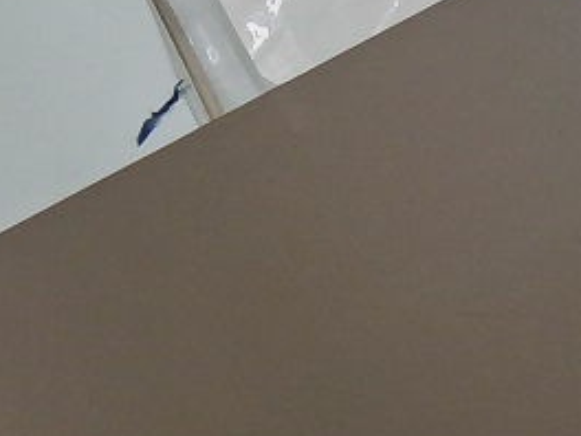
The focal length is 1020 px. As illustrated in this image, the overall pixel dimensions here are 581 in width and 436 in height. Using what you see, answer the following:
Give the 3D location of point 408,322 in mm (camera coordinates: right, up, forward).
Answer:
(56, -50, 492)

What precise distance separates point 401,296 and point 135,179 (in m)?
0.17

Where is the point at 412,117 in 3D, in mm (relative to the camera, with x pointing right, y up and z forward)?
(66, 54, 551)

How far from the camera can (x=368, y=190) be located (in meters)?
0.54

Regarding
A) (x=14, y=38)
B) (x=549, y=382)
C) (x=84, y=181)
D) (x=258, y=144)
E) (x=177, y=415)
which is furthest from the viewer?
(x=14, y=38)

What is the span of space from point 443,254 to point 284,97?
0.447 ft

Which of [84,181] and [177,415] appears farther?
[84,181]

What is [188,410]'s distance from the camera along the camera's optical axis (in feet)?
1.64

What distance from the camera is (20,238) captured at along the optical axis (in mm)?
572

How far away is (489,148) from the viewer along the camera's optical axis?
0.53 meters

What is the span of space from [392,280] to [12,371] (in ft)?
0.63

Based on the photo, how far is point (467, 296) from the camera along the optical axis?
1.611ft

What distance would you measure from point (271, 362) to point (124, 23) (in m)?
0.37

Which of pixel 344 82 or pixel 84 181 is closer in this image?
pixel 344 82

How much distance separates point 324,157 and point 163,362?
134 mm

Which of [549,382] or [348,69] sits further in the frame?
[348,69]

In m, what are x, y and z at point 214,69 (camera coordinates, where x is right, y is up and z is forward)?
(-0.053, 0.105, 0.737)

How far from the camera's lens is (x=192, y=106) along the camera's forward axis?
72.4cm

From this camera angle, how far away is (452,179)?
52.6 centimetres

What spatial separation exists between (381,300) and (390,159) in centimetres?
8.2

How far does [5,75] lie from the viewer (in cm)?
78.0

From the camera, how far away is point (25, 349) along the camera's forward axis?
0.54 meters

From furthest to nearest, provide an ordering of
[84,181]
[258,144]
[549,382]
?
[84,181], [258,144], [549,382]
